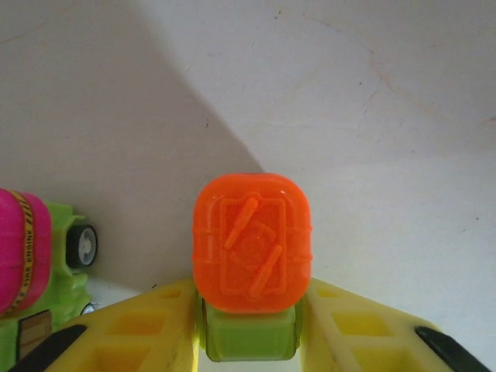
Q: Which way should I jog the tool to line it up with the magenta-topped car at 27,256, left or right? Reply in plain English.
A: Relative to the end effector, the magenta-topped car at 27,256 falls on the left.
